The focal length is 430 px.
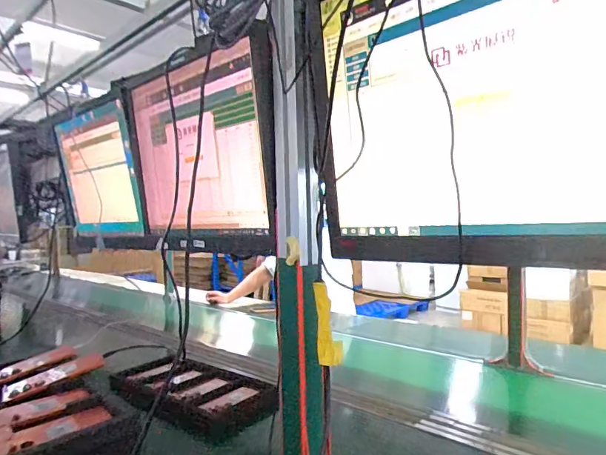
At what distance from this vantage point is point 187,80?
0.71 metres

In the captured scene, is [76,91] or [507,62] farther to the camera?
[76,91]

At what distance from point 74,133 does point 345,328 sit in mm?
1568

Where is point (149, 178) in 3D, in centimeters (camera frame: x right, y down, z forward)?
(-29.2, -9.3, 81.4)

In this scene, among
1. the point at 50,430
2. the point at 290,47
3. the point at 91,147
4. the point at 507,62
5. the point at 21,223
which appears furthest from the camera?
the point at 21,223

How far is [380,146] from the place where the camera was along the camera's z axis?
1.514ft

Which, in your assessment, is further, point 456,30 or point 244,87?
point 244,87

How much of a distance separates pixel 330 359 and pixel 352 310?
1722mm

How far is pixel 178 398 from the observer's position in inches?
43.82

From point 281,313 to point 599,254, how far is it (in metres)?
0.36

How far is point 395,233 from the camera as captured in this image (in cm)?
46.4

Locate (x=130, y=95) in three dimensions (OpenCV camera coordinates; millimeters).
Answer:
(-320, -245, 796)

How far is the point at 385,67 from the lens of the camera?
45.0 centimetres

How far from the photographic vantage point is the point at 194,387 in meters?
1.16

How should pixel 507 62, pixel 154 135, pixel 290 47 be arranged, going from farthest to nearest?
pixel 154 135, pixel 290 47, pixel 507 62

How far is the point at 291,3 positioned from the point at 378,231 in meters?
0.32

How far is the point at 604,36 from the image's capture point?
1.072 ft

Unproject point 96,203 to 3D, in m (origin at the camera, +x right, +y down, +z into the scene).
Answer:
(-0.469, -0.055, 0.975)

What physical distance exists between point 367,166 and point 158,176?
45.8 cm

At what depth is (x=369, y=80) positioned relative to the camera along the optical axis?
18.24 inches

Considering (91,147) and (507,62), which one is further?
(91,147)

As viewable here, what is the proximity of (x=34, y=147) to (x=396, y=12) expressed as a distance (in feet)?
5.72

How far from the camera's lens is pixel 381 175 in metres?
0.47
